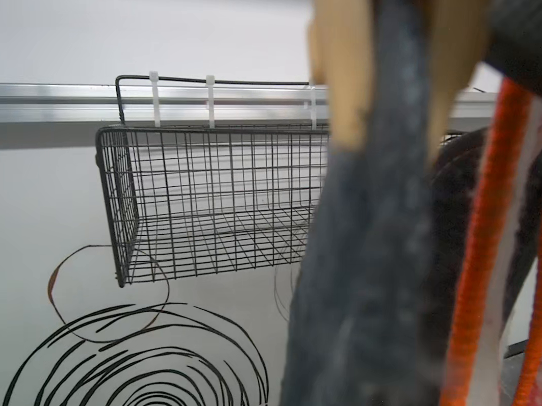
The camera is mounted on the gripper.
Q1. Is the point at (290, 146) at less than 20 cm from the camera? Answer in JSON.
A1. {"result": false}

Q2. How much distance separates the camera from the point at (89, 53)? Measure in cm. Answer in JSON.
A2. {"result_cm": 34.2}

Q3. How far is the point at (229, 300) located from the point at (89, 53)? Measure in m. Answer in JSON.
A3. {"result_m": 0.291}

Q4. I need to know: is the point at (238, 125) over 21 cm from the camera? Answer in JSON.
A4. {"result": true}

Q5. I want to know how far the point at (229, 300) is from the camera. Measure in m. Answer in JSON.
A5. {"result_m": 0.445}

